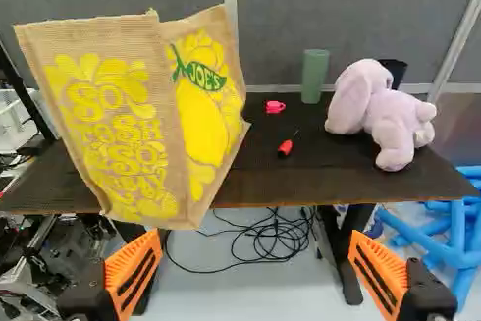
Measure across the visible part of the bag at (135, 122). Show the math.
Real span ≈ 35.0 cm
Endpoints: (59, 130), (241, 112)
Span in pixels = √((241 - 59)² + (130 - 112)²) = 183 px
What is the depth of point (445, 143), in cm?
121.1
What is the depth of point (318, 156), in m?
0.627
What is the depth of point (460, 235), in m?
1.000
